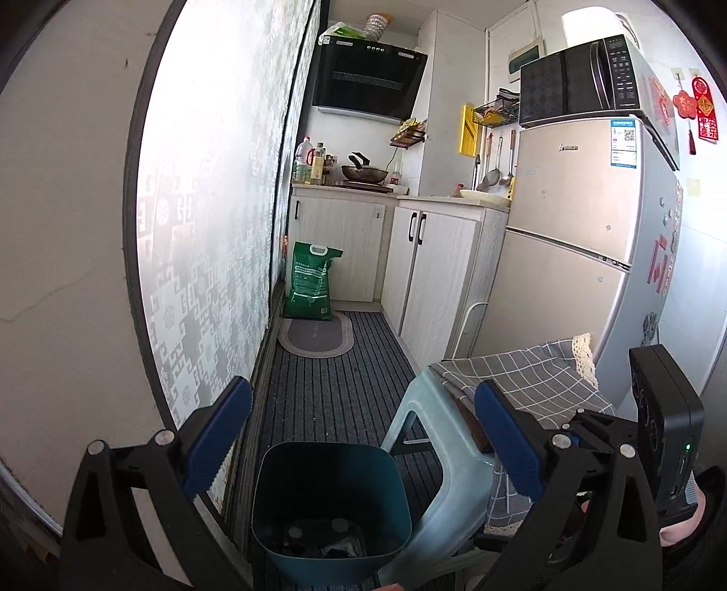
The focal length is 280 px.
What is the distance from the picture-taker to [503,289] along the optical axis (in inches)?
27.30

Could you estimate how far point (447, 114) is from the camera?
4.404ft

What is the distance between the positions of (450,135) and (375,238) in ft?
2.622

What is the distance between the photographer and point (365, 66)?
1377 mm

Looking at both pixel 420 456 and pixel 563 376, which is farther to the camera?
pixel 420 456

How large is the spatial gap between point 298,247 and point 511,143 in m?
1.327

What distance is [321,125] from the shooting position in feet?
5.508

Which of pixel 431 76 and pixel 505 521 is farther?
pixel 431 76

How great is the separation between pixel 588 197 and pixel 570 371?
345mm

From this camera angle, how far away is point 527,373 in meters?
0.409

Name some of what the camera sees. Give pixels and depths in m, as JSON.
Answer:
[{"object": "oval mat", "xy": [316, 339], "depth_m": 1.336}, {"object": "dark teal trash bin", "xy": [332, 509], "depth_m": 0.497}, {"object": "pale blue plastic stool", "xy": [468, 473], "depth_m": 0.269}, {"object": "grey checked cloth", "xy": [532, 387], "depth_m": 0.379}, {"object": "green sack", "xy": [311, 282], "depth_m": 1.491}, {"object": "fridge", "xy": [577, 237], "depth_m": 0.432}]

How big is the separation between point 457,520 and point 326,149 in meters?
2.041

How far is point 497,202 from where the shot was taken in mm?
707

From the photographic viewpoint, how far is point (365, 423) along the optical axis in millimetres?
857

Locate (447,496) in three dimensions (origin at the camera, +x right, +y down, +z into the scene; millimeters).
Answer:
(114, 257, 289)

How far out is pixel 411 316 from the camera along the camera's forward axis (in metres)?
1.203

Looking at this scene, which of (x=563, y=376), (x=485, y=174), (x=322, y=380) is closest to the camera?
(x=563, y=376)

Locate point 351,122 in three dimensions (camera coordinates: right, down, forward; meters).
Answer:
(-0.072, -1.275, 1.698)
